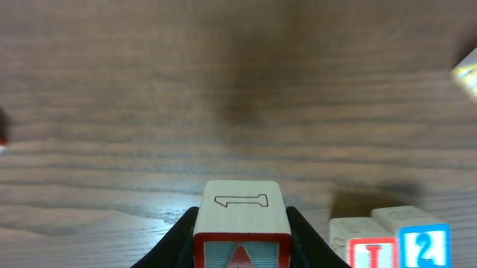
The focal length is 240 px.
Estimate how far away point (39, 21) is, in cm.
16.2
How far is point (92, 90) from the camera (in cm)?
16.5
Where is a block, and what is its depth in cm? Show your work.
Pixel: (242, 233)
Edges: (196, 224), (288, 224)
Size in the image = 288 - 196 = 92 px
Actual size: about 2.9 cm
Distance = focal length * actual size / size in the image = 240 * 2.9 / 92 = 7.6 cm
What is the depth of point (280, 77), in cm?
16.5
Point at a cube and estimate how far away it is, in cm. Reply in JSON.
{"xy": [363, 244], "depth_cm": 14.1}
